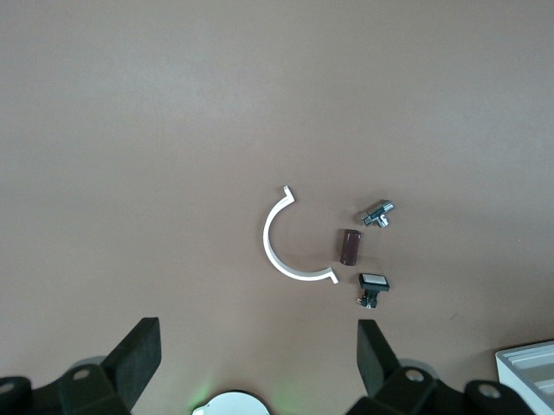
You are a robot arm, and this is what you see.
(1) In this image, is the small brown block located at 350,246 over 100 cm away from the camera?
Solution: no
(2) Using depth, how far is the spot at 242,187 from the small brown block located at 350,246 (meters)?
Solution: 0.220 m
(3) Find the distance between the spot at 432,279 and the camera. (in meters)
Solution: 0.631 m
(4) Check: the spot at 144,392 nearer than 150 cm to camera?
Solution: yes
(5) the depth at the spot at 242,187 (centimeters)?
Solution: 60.6 cm
